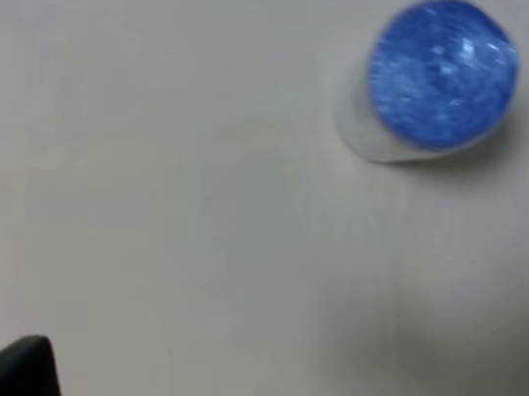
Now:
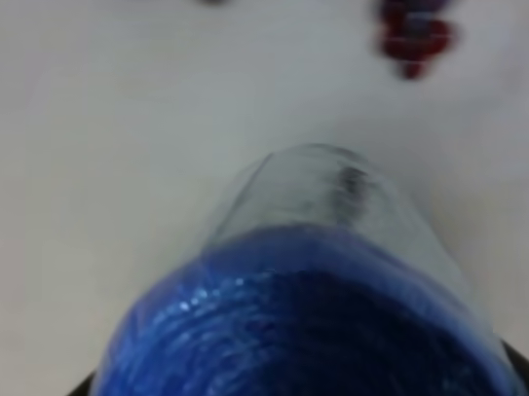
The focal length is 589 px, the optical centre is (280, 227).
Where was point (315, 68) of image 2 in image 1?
out of view
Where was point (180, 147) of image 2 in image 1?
[518, 10]
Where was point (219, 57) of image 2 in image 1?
out of view
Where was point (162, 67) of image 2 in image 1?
out of view
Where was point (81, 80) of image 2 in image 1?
out of view
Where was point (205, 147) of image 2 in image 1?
out of view
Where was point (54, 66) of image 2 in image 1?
out of view
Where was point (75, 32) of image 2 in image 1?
out of view
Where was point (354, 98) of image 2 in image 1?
out of view
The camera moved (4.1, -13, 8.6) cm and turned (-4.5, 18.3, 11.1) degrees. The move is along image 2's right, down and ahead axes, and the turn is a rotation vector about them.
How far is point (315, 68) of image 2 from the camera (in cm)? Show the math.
In image 1: out of view, so can't triangulate
Depth ≈ 27.9 cm
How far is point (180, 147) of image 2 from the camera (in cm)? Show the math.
In image 1: (518, 10)
Lens distortion: small
Corrected for the turn = (518, 10) rotated by (4.5, -18.3, -11.1) degrees = (275, -52)
Disparity in y = -52 − 147 = -199 px
Pixels from centre = -52 − 227 = -279 px
Depth = (focal length × move down − pixels from centre × move ahead) / disparity = (589 × (-13) − (-279) × 8.6) / (-199) = (-7657 − (-2399.4)) / (-199) = -5257.6 / (-199) = 26.4 cm
